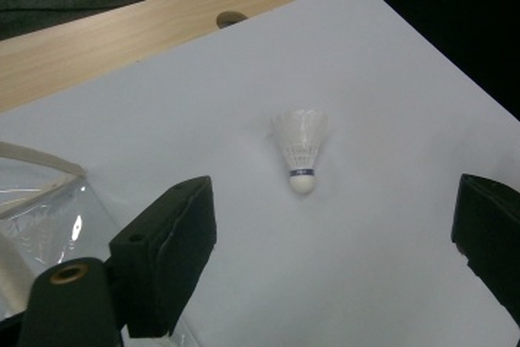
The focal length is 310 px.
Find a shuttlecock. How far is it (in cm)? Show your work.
Location: (301, 149)
Edges: (299, 110), (299, 194)
Apparent size = 194 − 110 = 84 px
True size ≈ 8.4 cm
Depth = focal length × true size ÷ apparent size = 310 × 8.4 ÷ 84 = 31.0 cm
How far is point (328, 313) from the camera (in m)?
0.289
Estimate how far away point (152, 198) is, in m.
0.289
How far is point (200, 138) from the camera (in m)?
0.328
